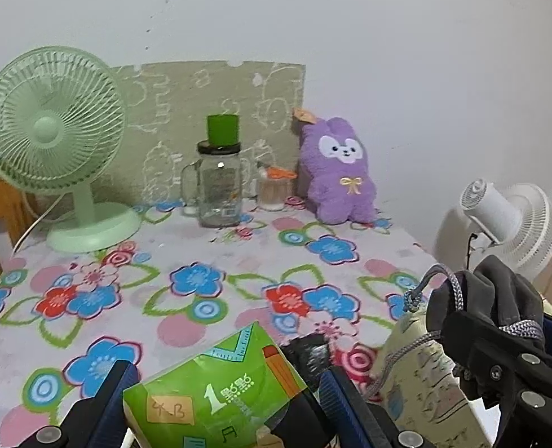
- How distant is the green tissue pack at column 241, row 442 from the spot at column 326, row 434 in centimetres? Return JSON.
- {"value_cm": 2.5}
